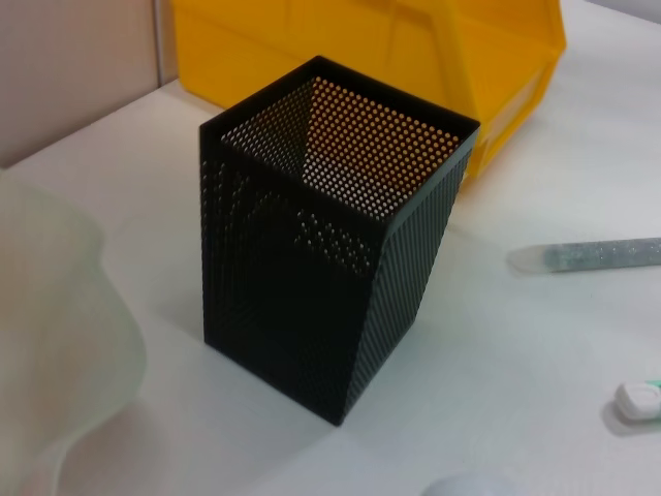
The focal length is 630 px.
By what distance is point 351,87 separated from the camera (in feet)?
0.800

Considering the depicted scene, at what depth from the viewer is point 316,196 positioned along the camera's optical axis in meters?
0.187

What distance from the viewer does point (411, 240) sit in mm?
212

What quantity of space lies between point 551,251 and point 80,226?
9.18 inches

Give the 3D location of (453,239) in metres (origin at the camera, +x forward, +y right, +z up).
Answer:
(0.342, 0.071, 0.007)

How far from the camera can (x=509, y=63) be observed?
0.407m

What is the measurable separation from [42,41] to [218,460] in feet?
0.781

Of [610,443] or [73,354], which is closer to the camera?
[73,354]

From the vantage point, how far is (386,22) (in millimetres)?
302

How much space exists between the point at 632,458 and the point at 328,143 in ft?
0.583

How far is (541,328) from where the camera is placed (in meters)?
0.301

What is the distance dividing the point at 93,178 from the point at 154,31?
0.111 m

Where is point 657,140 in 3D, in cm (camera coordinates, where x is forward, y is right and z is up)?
(43.5, 22.9, 7.6)

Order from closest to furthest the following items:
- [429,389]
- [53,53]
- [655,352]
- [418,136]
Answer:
1. [418,136]
2. [429,389]
3. [655,352]
4. [53,53]

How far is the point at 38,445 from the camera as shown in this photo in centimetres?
22.8

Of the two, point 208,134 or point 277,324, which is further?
point 277,324

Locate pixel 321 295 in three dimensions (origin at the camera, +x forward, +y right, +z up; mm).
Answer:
(211, -1, -15)

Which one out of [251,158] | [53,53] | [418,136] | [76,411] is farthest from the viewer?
[53,53]

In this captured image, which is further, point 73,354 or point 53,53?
point 53,53

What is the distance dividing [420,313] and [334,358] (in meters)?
0.085

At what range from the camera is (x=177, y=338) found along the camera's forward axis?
27.6 centimetres

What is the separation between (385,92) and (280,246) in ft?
0.244

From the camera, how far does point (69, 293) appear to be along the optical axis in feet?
0.774
